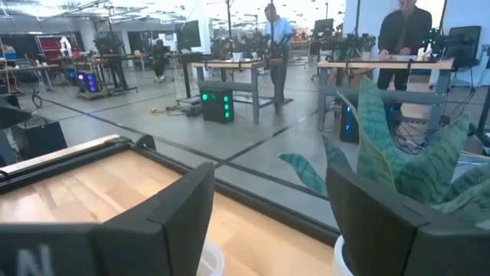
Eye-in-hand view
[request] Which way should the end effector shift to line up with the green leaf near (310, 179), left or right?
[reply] right
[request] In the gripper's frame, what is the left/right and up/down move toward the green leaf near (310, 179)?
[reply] 3.6 centimetres to the right, 3.3 centimetres down
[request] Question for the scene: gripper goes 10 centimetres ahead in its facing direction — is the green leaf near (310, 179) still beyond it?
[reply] No
